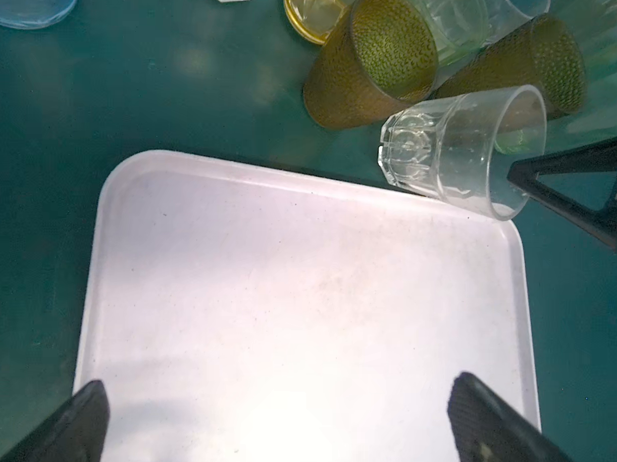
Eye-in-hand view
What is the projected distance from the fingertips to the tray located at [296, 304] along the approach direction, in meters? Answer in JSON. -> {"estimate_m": 0.118}
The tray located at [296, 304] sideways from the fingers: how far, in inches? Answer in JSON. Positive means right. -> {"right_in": 0.6}
